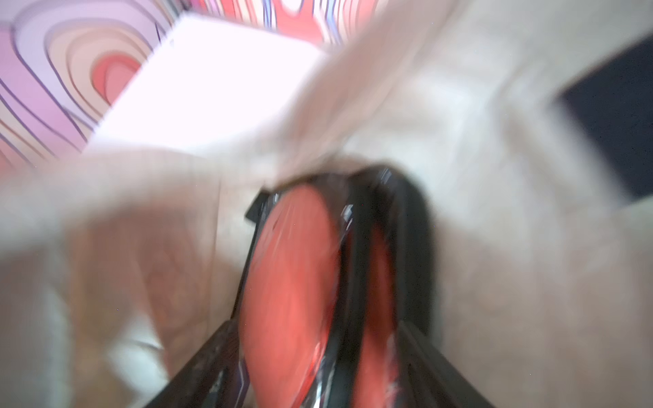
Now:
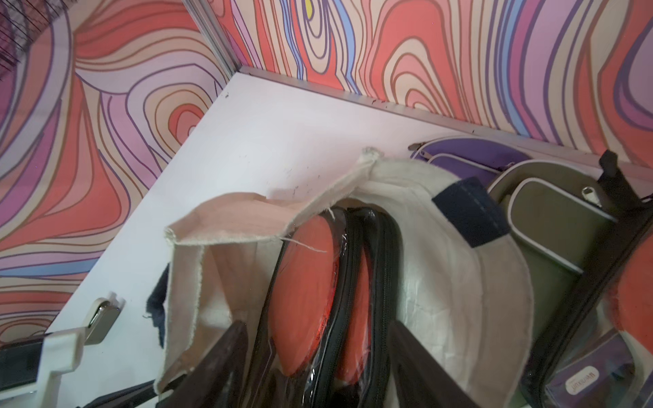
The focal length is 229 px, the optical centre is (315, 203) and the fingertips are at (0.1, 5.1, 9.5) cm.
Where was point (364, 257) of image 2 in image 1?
[378, 249]
